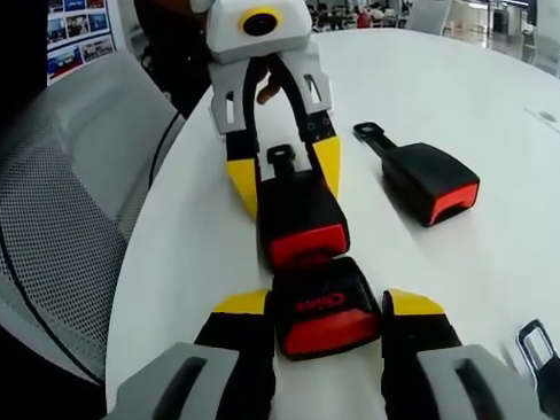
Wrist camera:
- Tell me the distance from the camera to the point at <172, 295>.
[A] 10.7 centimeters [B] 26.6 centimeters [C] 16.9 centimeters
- [C] 16.9 centimeters
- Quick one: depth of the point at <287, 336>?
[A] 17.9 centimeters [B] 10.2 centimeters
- [B] 10.2 centimeters
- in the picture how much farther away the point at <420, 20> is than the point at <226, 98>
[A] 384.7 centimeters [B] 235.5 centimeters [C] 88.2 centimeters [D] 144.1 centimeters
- [C] 88.2 centimeters
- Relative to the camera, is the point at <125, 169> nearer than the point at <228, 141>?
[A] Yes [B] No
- [B] No
